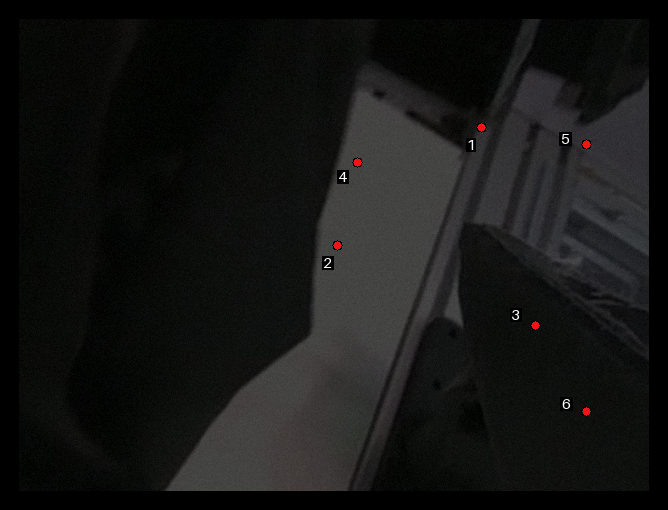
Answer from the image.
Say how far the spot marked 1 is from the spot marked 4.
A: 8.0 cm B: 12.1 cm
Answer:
B
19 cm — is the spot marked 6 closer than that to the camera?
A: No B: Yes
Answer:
B
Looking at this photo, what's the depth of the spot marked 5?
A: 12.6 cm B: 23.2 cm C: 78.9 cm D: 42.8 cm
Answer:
C
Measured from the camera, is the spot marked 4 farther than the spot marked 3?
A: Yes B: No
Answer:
A
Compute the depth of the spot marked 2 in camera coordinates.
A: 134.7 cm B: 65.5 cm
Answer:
B
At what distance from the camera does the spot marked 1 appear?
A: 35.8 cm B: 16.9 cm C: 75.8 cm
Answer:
C
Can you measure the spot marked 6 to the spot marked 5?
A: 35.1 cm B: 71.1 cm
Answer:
B
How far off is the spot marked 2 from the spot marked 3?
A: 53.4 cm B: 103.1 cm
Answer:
A
